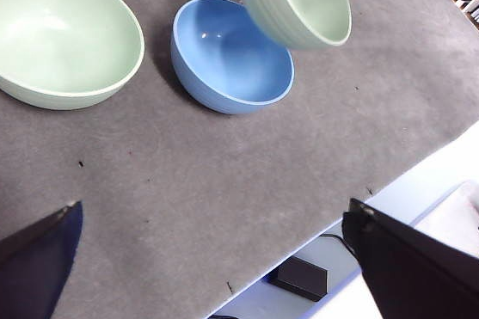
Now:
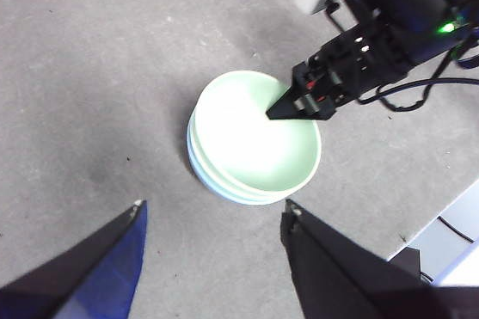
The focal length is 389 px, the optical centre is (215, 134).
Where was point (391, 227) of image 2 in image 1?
[359, 179]
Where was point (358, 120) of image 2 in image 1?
[331, 82]
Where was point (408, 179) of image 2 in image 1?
[373, 142]
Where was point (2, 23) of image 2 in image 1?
out of view
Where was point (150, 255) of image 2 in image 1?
[121, 155]
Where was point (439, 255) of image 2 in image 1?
[343, 278]
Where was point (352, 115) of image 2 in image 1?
[326, 77]
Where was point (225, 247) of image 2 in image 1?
[204, 163]
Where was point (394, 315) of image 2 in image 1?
on the gripper
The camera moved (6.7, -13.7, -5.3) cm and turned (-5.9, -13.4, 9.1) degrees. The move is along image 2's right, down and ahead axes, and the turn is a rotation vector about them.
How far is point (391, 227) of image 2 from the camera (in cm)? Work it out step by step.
Same point in image 1: (359, 179)
Lens distortion: small
Without the rotation = (359, 179) rotated by (5.9, 13.4, -9.1) degrees = (476, 108)
Disparity in y = 108 - 227 = -119 px
Pixels from centre = 108 - 134 = -26 px
Depth = (focal length · move down - pixels from centre · move ahead) / disparity = (389 · (-13.7) - (-26) · (-5.3)) / (-119) = (-5329.3 - 137.8) / (-119) = -5467.1 / (-119) = 45.9 cm
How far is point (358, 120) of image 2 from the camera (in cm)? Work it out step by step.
Same point in image 1: (331, 82)
Lens distortion: small
Without the rotation = (331, 82) rotated by (5.9, 13.4, -9.1) degrees = (429, 5)
Disparity in y = 5 - 120 = -115 px
Pixels from centre = 5 - 134 = -129 px
Depth = (focal length · move down - pixels from centre · move ahead) / disparity = (389 · (-13.7) - (-129) · (-5.3)) / (-115) = (-5329.3 - 683.7) / (-115) = -6013 / (-115) = 52.3 cm
